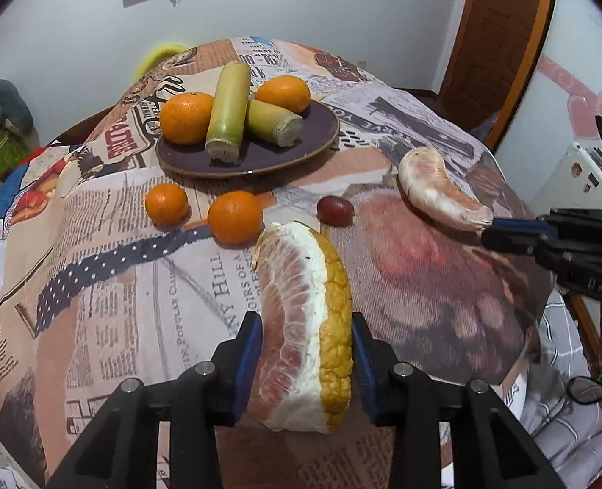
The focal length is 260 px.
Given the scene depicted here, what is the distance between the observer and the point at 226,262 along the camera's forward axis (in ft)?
0.523

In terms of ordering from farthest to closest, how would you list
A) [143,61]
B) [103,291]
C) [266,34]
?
[266,34] → [143,61] → [103,291]

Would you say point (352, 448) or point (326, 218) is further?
point (326, 218)

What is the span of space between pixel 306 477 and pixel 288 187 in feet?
0.653

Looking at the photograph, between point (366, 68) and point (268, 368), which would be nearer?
point (268, 368)

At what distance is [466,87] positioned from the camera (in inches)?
59.07

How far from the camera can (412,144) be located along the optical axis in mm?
263

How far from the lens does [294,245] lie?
12.6cm

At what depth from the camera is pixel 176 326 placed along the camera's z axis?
0.419ft

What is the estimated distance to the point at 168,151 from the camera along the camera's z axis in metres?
0.228

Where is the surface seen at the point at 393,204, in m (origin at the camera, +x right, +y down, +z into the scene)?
(0.074, -0.032, 0.198)

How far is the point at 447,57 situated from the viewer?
59.42 inches

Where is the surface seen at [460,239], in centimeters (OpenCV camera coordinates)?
(12.3, -0.5, 17.5)

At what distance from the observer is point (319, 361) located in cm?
9.0

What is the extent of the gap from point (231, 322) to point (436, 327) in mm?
115

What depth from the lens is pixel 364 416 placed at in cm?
10.5

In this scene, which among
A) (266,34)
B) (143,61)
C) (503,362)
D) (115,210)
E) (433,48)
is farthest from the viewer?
(433,48)

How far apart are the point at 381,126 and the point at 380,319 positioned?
246mm

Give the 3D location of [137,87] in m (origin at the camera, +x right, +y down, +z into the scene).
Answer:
(-0.389, -0.374, 0.443)

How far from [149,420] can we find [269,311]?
0.232 feet

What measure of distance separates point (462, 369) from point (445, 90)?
241.5 centimetres

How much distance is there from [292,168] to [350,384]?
0.601 ft
